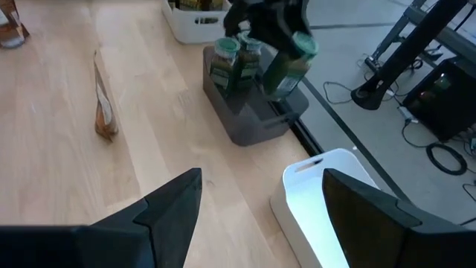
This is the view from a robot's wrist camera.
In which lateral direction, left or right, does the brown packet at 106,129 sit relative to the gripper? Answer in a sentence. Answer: Relative to the gripper, the brown packet at 106,129 is on the left.
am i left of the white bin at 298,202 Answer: yes
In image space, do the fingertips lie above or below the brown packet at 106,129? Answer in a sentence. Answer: In the photo, the fingertips are below the brown packet at 106,129.
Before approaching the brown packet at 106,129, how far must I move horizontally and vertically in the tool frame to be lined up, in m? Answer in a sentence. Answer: The sideways and vertical offset from the gripper's axis to the brown packet at 106,129 is 0.210 metres left and 0.063 metres down.
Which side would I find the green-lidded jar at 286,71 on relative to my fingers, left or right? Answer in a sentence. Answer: The green-lidded jar at 286,71 is positioned to the gripper's right.
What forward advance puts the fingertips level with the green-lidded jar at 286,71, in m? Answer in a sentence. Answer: Along where the gripper points, the separation between its tips and the green-lidded jar at 286,71 is 0.277 metres.
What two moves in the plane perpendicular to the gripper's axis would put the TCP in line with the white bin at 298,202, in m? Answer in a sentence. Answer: To center the white bin at 298,202 on the tool axis, the gripper moves 0.085 metres right and 0.182 metres down.
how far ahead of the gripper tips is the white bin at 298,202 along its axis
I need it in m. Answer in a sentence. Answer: Counting only the direction the gripper points, the white bin at 298,202 is ahead of the jaw tips by 0.230 metres.
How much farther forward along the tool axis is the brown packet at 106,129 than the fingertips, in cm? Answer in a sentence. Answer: The approach-axis offset between the TCP and the brown packet at 106,129 is 24.3 centimetres.
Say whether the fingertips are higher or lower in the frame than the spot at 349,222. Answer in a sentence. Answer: In the frame, the fingertips appear higher than the spot at 349,222.
